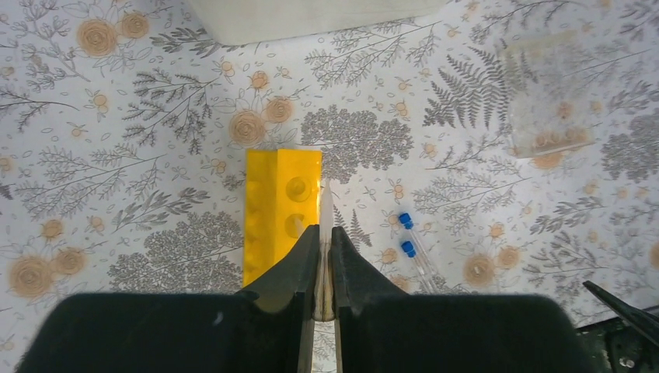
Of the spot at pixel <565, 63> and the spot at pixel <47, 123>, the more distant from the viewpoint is the spot at pixel <565, 63>.
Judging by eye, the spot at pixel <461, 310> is thirty-three millimetres from the camera.
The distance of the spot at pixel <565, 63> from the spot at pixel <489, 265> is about two hundred seventy millimetres.
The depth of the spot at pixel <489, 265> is four hundred thirteen millimetres.
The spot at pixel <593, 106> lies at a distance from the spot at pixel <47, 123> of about six hundred thirty-nine millimetres.
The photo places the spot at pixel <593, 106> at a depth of four hundred twenty millimetres.
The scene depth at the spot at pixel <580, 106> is four hundred eighteen millimetres.
